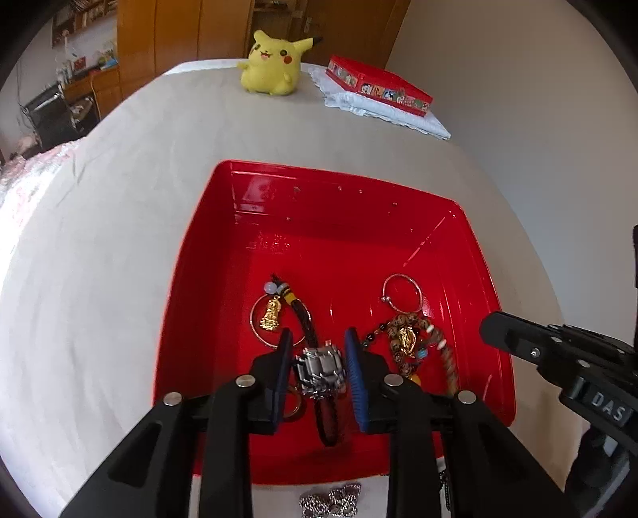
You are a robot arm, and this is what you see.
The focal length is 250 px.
camera range to the shallow red plastic tray at (494, 303)	17 centimetres
Euclidean point (215, 263)–point (166, 114)	38 centimetres
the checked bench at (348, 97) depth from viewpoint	Not in the image
depth at point (437, 405)	7 centimetres
depth at the yellow plush toy	35 centimetres
